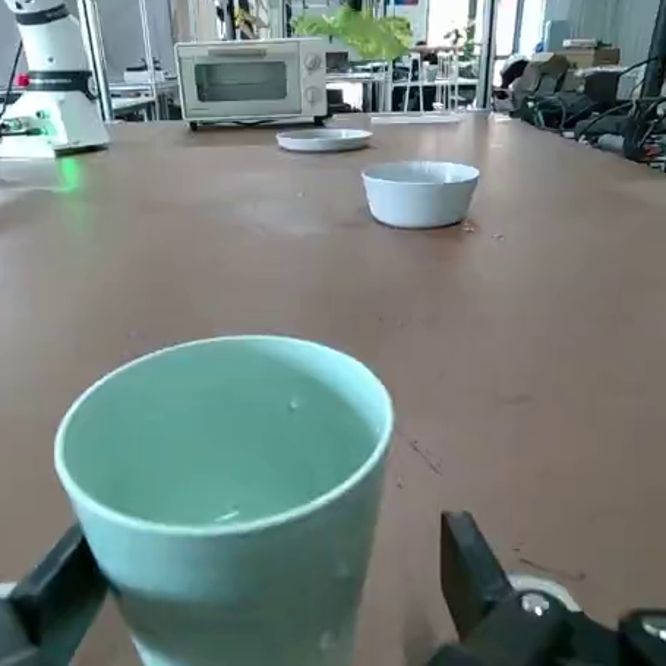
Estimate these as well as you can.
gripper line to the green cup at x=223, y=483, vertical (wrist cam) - up by 6 millimetres
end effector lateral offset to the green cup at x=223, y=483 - left by 17 millimetres
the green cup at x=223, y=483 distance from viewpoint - 163 millimetres
